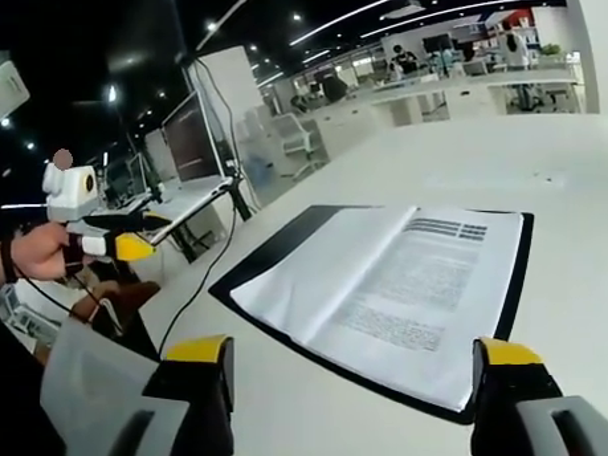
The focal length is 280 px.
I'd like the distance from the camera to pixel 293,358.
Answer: 11.7 in
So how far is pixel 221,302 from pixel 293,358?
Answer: 8.2 in
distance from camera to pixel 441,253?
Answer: 13.0 in
